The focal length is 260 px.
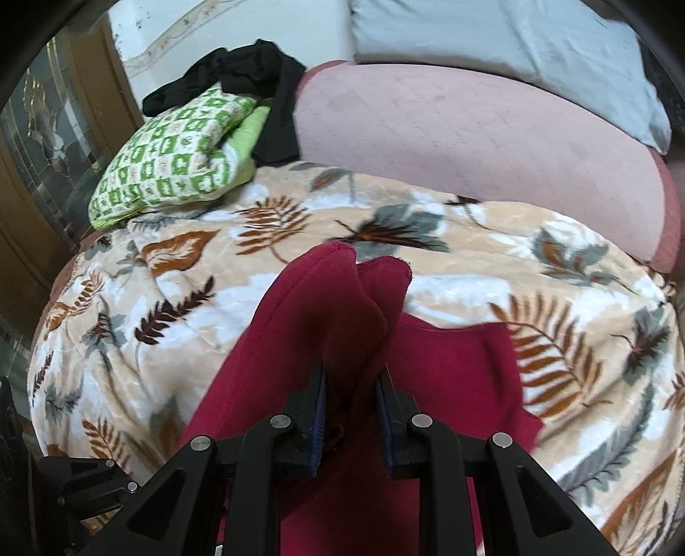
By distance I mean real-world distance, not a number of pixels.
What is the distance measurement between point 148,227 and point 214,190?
189mm

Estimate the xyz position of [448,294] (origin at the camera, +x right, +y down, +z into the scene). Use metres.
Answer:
(0.101, -0.008, 0.243)

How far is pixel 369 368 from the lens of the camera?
0.330 ft

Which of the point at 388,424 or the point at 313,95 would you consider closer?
the point at 388,424

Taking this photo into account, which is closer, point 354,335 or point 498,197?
point 354,335

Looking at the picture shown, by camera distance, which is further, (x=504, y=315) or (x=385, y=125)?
(x=385, y=125)

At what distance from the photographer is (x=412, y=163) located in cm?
31.1

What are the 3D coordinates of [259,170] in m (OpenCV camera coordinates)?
(-0.151, -0.237, 0.412)

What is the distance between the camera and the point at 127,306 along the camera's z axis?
0.311 meters

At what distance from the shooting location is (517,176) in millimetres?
253

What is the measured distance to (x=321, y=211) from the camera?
0.365m

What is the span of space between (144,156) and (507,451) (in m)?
0.576

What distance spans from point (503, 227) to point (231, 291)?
1.122 ft

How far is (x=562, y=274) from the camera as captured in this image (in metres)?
0.238

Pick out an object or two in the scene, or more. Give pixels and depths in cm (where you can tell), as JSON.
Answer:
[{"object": "black garment", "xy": [256, 77]}, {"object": "dark wooden door", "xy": [38, 141]}, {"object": "grey pillow", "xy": [492, 46]}, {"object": "blanket", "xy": [556, 324], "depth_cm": 20.7}, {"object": "green checked pillow", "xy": [171, 158], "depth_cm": 31.3}, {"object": "pink bolster", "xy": [471, 141], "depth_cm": 26.2}]

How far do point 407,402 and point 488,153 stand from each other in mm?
324

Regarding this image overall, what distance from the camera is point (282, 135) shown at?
1.170 feet

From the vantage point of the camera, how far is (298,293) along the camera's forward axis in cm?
10.9
